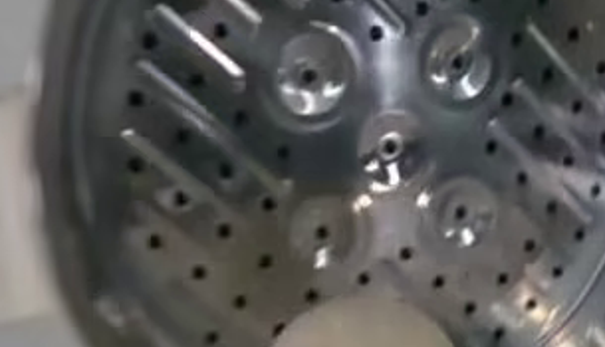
Seen from the camera, of the spot at pixel (120, 340) and the spot at pixel (492, 40) the further one is the spot at pixel (492, 40).
The image puts the spot at pixel (433, 169) at a depth of 32.5cm.
Along the optical axis, the spot at pixel (542, 24) is offset behind the spot at pixel (127, 286) by 4.2cm.
In the real scene, the spot at pixel (187, 187) and the spot at pixel (120, 340) are separated by 7.9cm, point to point.
